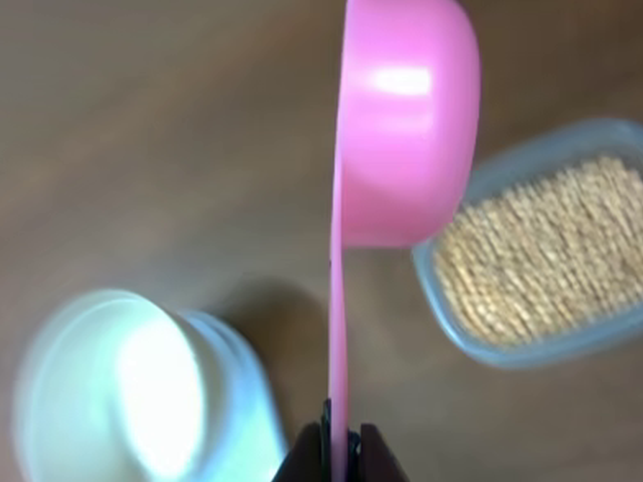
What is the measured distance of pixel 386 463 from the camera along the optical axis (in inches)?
2.94

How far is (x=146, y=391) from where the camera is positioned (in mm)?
431

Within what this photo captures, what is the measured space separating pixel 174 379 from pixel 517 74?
0.359m

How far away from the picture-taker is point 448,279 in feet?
1.110

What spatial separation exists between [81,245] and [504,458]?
45.4 cm

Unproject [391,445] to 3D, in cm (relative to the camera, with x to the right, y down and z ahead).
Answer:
(5.2, 15.2, 38.9)

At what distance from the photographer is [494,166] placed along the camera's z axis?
33.1cm

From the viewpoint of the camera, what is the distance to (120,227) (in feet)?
1.795

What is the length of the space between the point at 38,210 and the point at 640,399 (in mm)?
604

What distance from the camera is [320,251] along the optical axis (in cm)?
44.8

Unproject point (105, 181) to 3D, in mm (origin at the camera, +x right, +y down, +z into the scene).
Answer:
(-227, -63, 570)

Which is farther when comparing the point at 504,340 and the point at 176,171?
the point at 176,171

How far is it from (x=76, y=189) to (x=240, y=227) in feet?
0.723

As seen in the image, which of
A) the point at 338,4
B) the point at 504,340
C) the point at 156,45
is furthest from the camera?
the point at 156,45

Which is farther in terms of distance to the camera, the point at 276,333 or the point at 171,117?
the point at 171,117

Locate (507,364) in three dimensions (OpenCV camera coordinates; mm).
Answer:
(132, 88, 368)

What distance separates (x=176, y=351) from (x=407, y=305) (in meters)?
0.186

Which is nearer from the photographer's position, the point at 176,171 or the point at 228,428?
the point at 228,428

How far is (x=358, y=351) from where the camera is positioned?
41.6cm

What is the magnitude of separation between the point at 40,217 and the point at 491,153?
484 mm

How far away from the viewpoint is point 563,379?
0.352 meters

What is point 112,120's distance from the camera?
586mm

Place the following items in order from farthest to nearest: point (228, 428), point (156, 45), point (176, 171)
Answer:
point (156, 45), point (176, 171), point (228, 428)
